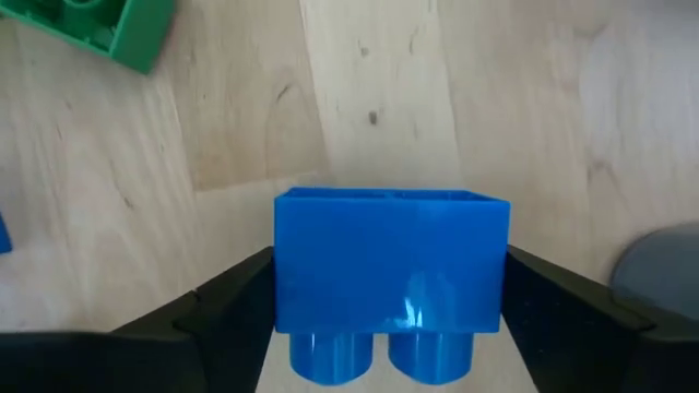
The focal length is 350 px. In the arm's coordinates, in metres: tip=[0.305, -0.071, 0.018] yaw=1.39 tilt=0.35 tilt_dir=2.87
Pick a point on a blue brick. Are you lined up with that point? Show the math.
Blue brick: at (390, 272)
Going straight down, the gripper lands at: (385, 258)
Gap right in the image ≈ -0.001 m
Gap up in the image ≈ 0.000 m
Image right, in the arm's axes = (cos(yaw), sin(yaw)) = (cos(1.39), sin(1.39)) = (0.180, 0.984)
Image up, in the arm's axes = (-sin(yaw), cos(yaw)) = (-0.984, 0.180)
Move = gap right · image right + gap up · image up = -0.001 · (0.180, 0.984) + 0.000 · (-0.984, 0.180) = (0.000, -0.001) m
Target = tip + move = (0.305, -0.071) + (0.000, -0.001) = (0.305, -0.072) m
Distance to move = √(0.000² + (-0.001)²) = 0.001 m
Lined up (within 0.02 m)? 0.001 < 0.02, so yes
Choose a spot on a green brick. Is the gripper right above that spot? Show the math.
Green brick: at (94, 26)
Going straight down, the gripper lands at: (385, 258)
Gap right in the image ≈ -0.085 m
Gap up in the image ≈ 0.068 m
Image right, in the arm's axes = (cos(yaw), sin(yaw)) = (cos(1.39), sin(1.39)) = (0.180, 0.984)
Image up, in the arm's axes = (-sin(yaw), cos(yaw)) = (-0.984, 0.180)
Move = gap right · image right + gap up · image up = -0.085 · (0.180, 0.984) + 0.068 · (-0.984, 0.180) = (-0.082, -0.071) m
Target = tip + move = (0.305, -0.071) + (-0.082, -0.071) = (0.223, -0.142) m
Distance to move = √((-0.082)² + (-0.071)²) = 0.108 m
Lined up (within 0.02 m)? 0.108 ≥ 0.02, so no
